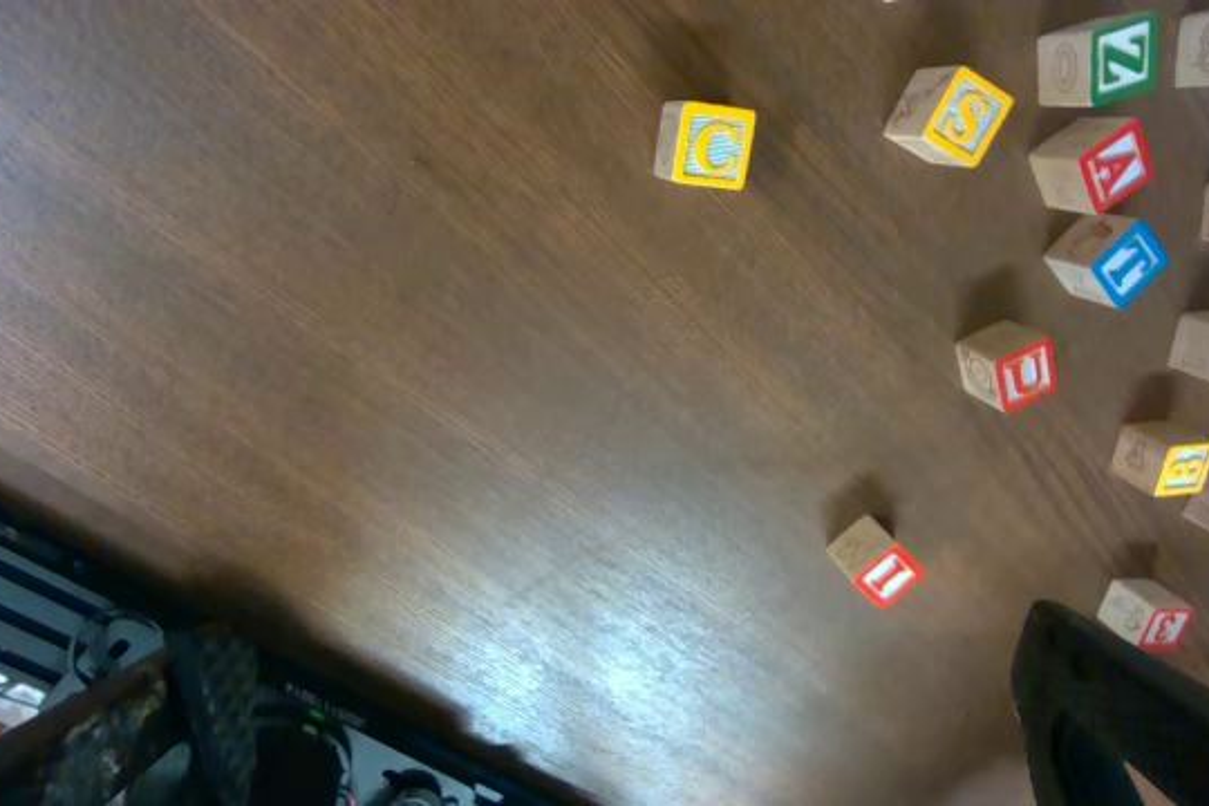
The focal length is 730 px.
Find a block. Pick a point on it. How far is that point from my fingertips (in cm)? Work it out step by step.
Where the fingertips would meet: at (606, 662), depth: about 9.5 cm
Block: at (952, 110), depth: about 29.0 cm
Ahead = object depth - fingertip depth = 29.0 - 9.5 = 19.5 cm
Right of the fingertips: about 13.7 cm
Down from the fingertips: about -15.2 cm
Straight-line distance = sqrt(ahead^2 + right^2 + down^2) = sqrt(19.5^2 + 13.7^2 + (-15.2)^2) = 28.3 cm
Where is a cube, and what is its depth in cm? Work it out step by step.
Position in the image: (1006, 354)
Opposite edges: (991, 328), (1026, 406)
Span in pixels = sqrt((1026 - 991)^2 + (406 - 328)^2) = 85 px
Actual span: about 4.1 cm
Distance = focal length * actual span / span in pixels = 730 * 4.1 / 85 = 35.2 cm
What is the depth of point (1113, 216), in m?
0.34
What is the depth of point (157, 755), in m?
0.07
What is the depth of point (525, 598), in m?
0.37
